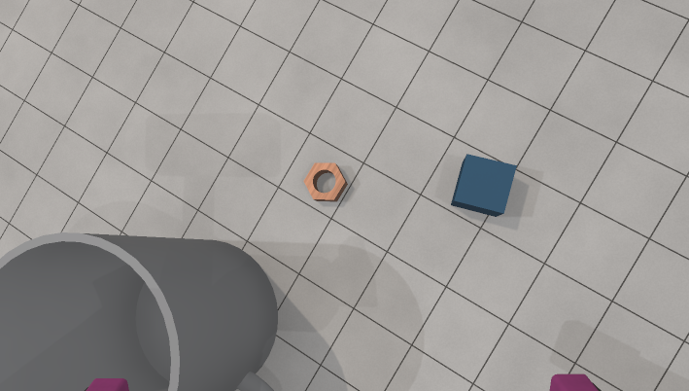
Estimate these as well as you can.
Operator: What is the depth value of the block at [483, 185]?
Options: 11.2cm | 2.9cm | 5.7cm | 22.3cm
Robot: 22.3cm
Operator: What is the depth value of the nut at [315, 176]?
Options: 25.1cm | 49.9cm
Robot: 25.1cm
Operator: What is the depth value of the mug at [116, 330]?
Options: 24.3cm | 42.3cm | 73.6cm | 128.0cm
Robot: 24.3cm
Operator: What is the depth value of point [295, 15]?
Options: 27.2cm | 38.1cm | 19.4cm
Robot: 27.2cm
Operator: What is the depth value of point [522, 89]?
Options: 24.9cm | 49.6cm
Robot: 24.9cm
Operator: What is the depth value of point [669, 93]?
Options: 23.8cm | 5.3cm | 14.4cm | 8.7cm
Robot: 23.8cm
